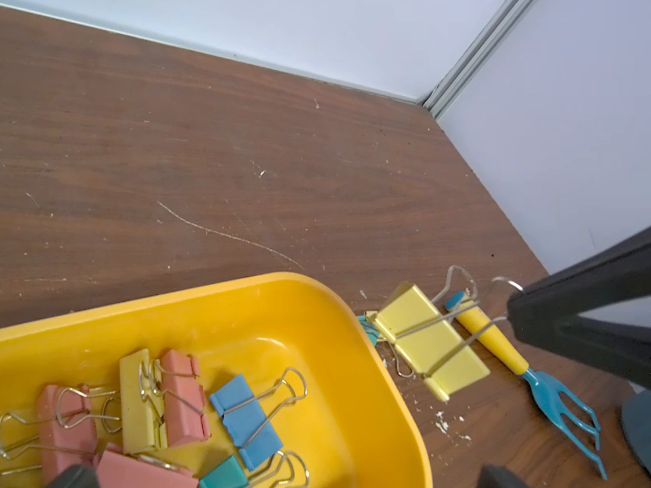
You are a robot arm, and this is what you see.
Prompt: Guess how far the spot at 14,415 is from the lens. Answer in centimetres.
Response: 19 centimetres

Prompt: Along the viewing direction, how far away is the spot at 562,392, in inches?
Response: 18 inches

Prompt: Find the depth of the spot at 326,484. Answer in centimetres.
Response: 26 centimetres

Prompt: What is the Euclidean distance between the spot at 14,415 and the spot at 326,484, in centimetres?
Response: 19 centimetres

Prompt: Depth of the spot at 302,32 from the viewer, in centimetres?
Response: 55 centimetres

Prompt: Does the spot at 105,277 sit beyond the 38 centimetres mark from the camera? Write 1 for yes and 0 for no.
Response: 0

